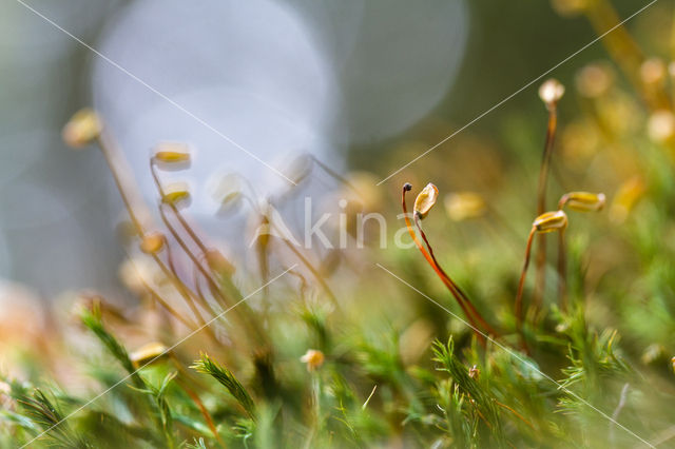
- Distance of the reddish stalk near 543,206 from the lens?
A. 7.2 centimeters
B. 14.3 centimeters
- A.
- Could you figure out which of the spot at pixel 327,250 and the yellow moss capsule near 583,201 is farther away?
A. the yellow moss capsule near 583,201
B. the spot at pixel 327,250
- B.
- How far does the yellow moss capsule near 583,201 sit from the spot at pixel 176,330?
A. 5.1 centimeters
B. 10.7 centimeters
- A.
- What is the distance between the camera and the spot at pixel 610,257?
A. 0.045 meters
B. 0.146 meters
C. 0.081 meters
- C.
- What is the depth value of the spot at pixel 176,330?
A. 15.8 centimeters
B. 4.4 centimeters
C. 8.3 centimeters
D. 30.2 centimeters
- C.
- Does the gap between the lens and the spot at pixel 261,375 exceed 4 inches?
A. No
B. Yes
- A.
